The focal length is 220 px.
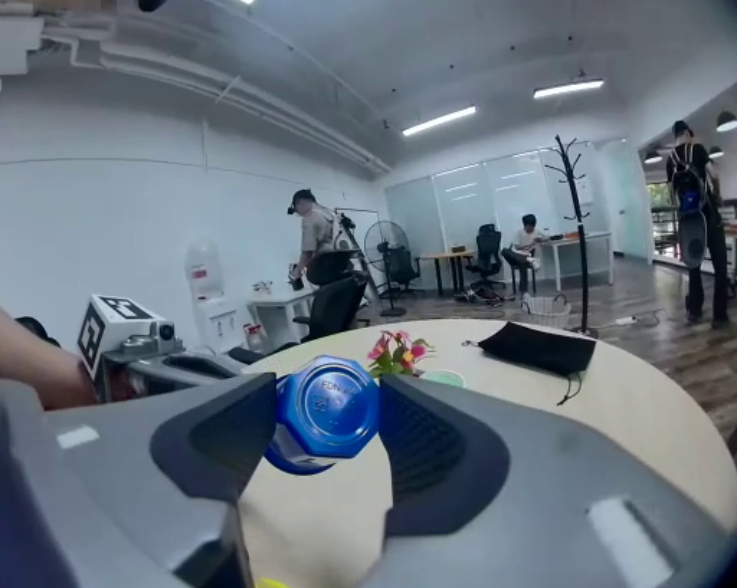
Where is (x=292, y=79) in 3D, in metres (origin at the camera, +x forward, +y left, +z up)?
(2.014, 0.917, 2.925)

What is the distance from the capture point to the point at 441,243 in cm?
437.8

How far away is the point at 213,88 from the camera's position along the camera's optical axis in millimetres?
1102

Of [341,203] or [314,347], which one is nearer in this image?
[314,347]

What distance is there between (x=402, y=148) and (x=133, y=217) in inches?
192.12

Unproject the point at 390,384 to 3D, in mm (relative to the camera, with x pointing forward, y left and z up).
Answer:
(108, -12, -46)

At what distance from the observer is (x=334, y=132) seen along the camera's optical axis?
2493 mm

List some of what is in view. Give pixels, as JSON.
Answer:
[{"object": "blue cup", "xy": [326, 410]}]

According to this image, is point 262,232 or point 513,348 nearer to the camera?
point 513,348

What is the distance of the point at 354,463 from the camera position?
0.27 m

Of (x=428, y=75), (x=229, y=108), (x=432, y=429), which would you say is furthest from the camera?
(x=428, y=75)

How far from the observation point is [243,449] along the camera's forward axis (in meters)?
0.07

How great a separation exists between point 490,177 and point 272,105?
3.92 meters

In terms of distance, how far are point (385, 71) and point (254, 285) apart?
11.909 feet

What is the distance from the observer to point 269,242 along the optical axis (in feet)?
7.30

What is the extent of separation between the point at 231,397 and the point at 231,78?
7.894 feet

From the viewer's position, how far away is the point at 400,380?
0.11 metres

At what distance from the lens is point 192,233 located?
4.769 ft
